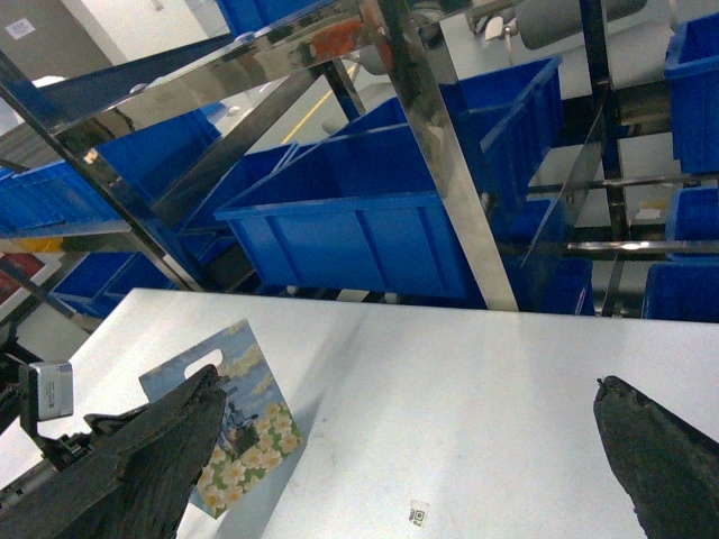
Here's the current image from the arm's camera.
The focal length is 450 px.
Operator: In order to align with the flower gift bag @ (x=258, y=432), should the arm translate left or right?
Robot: left
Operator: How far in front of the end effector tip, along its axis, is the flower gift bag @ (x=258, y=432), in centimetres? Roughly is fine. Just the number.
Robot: 24
